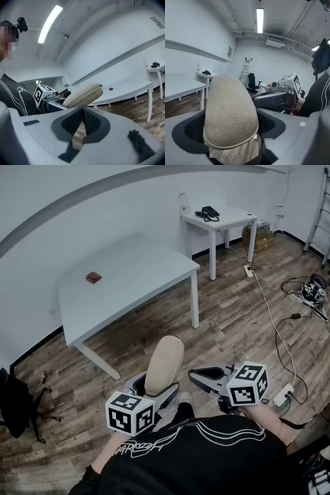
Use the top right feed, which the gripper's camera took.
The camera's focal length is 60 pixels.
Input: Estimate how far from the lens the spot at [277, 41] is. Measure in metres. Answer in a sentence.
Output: Its depth is about 2.62 metres.
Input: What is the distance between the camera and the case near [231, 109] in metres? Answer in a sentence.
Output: The depth is 0.05 metres.
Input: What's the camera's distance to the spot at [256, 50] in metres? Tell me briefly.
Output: Looks like 3.41 metres.
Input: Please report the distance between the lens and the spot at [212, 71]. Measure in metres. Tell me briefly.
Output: 2.16 metres.
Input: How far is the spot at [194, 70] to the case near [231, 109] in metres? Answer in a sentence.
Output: It comes to 1.98 metres.
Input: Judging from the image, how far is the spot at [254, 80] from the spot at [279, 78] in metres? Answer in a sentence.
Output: That's roughly 1.45 metres.
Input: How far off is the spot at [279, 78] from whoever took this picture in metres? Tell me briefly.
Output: Somewhere near 3.47 metres.
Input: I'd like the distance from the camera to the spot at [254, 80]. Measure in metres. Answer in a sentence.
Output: It's 3.61 metres away.
